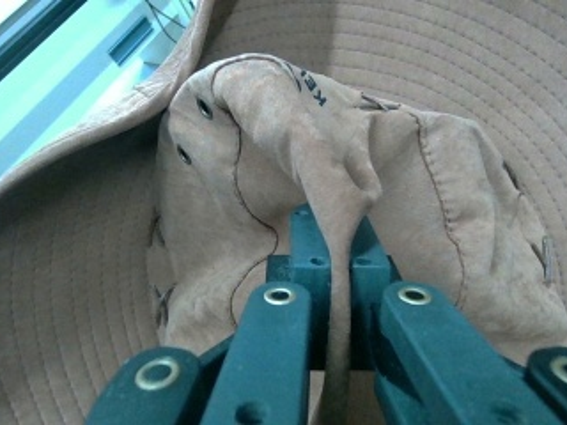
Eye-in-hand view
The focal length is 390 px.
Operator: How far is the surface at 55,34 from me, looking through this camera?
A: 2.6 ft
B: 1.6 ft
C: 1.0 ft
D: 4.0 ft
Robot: D: 4.0 ft
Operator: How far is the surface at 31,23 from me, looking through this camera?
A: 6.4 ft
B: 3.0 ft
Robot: B: 3.0 ft
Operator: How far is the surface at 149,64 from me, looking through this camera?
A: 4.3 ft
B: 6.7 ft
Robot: B: 6.7 ft
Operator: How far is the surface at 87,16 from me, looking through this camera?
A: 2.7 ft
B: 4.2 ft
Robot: B: 4.2 ft
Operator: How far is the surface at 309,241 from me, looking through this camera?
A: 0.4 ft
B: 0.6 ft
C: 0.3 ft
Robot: C: 0.3 ft
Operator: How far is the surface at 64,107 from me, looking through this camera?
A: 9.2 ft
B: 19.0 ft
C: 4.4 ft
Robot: C: 4.4 ft
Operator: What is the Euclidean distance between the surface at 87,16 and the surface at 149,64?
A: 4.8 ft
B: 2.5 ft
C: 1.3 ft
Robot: B: 2.5 ft
